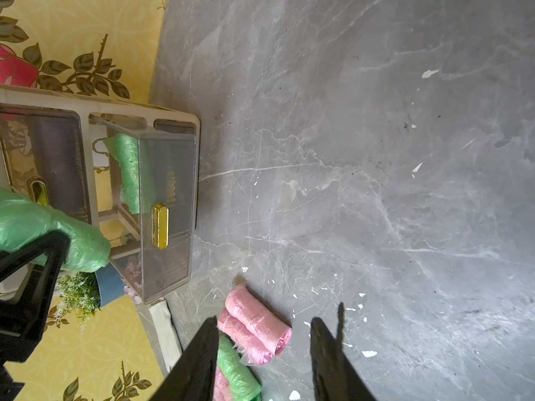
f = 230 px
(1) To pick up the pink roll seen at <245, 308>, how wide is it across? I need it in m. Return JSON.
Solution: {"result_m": 0.04}
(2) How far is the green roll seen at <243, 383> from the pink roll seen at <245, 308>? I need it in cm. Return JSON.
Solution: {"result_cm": 13}
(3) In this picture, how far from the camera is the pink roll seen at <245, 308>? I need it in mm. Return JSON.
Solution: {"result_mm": 326}
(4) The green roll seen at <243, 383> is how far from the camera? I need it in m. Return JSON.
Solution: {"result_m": 0.36}
